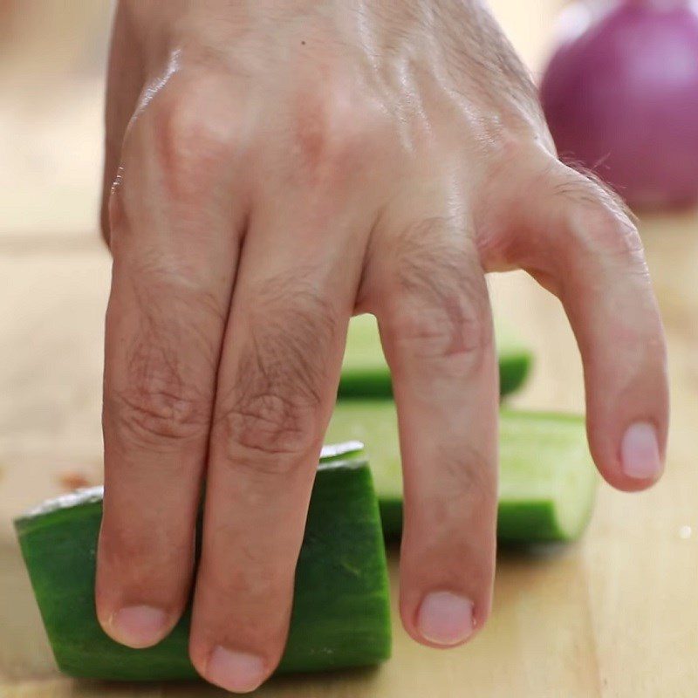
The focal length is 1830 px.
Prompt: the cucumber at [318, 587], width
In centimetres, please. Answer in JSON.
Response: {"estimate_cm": 4.9}

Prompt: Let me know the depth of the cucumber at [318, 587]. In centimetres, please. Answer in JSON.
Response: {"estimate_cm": 34.9}

